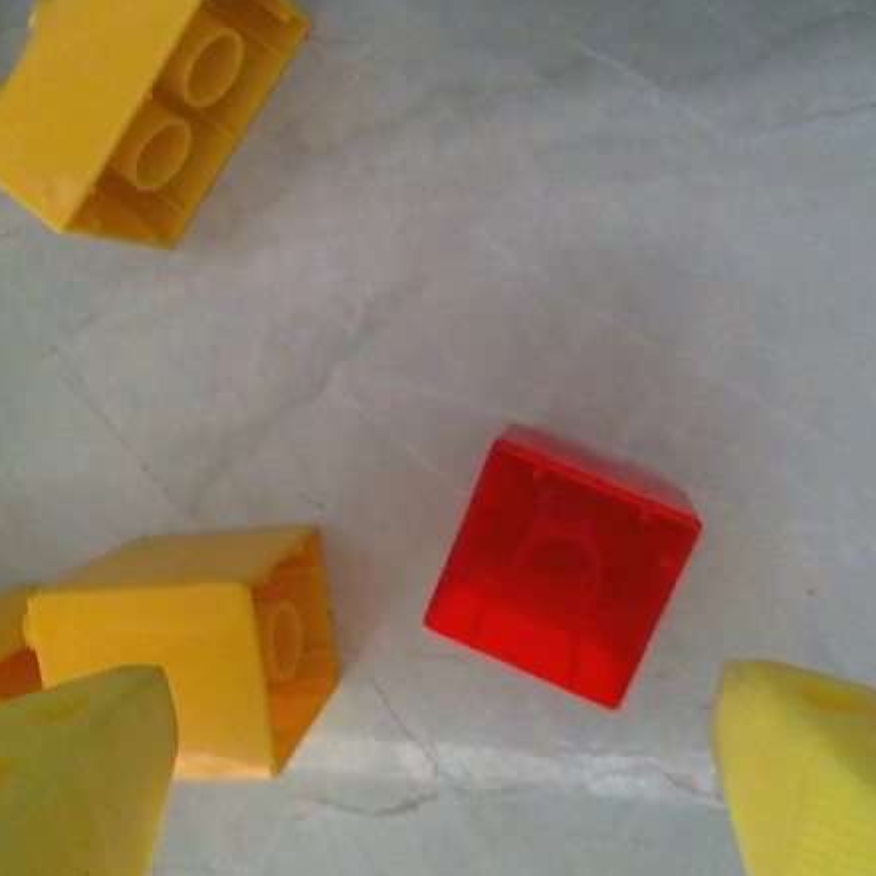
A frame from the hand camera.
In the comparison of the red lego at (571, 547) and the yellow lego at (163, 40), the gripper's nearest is the red lego.
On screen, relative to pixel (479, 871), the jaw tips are higher.
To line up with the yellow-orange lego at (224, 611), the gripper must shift left.
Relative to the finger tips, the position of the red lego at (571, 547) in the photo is higher.
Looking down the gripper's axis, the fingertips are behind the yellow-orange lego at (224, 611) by 2 centimeters.
